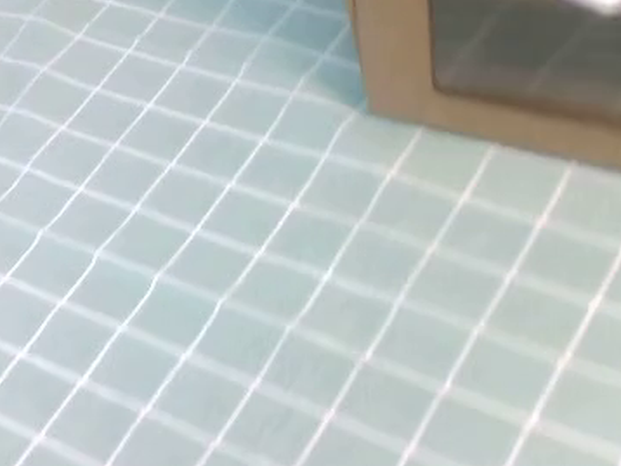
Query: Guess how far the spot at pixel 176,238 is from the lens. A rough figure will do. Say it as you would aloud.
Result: Four hundred eighty-nine millimetres
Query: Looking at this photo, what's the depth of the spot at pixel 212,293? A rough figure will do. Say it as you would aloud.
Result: Four hundred sixty-four millimetres
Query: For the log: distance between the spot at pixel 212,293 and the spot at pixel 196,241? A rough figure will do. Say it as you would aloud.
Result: Thirty-three millimetres
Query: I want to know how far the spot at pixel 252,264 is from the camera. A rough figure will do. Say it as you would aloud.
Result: Four hundred seventy millimetres
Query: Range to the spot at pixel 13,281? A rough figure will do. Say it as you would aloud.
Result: Four hundred ninety-three millimetres
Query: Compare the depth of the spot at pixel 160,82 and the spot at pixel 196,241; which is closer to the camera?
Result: The spot at pixel 196,241
